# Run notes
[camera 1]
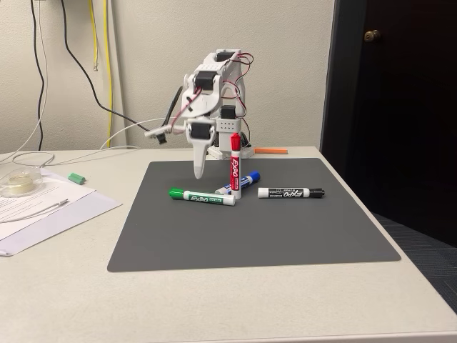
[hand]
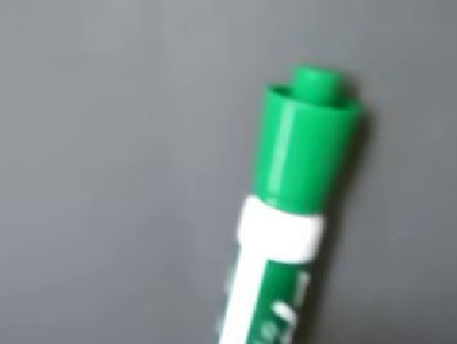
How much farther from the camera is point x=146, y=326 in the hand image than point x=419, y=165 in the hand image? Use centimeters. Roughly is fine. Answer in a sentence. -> The range offset of point x=146, y=326 in the hand image beyond point x=419, y=165 in the hand image is 4 centimeters.
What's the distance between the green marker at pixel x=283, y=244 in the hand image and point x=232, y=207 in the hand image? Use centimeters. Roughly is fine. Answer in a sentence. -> In the real scene, the green marker at pixel x=283, y=244 in the hand image and point x=232, y=207 in the hand image are separated by 2 centimeters, point to point.
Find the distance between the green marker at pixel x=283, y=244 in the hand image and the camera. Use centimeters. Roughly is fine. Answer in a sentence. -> Along the camera's viewing axis, the green marker at pixel x=283, y=244 in the hand image is 10 centimeters out.
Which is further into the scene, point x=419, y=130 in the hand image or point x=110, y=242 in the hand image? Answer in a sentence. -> Out of point x=419, y=130 in the hand image and point x=110, y=242 in the hand image, the one further from the camera is point x=110, y=242 in the hand image.
